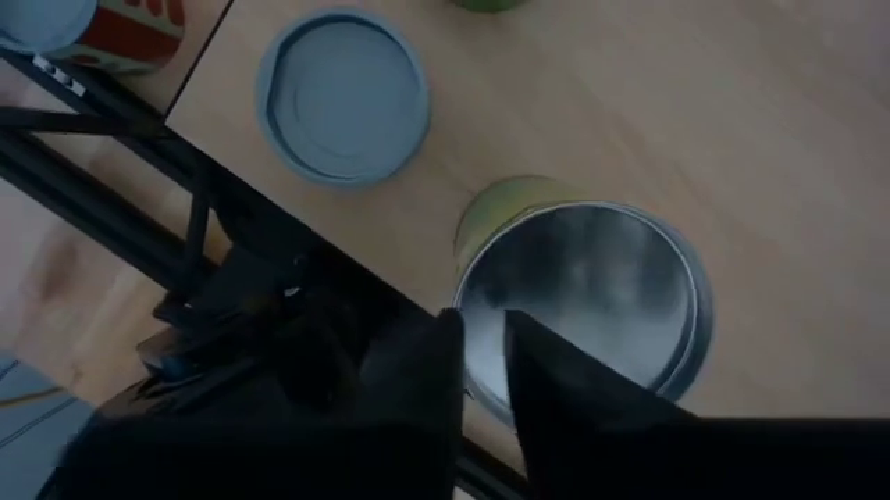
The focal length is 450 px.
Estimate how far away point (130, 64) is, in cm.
22.6
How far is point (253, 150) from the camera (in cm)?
21.0
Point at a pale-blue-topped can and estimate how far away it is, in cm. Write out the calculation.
Position in the image: (342, 96)
Edges: (256, 97), (429, 97)
Apparent size = 429 - 256 = 173 px
Actual size ≈ 6.6 cm
Distance from the camera = focal length · actual size / apparent size = 450 · 6.6 / 173 = 17.2 cm
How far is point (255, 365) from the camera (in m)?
0.121
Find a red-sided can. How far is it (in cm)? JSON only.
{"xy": [96, 28], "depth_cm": 19.3}
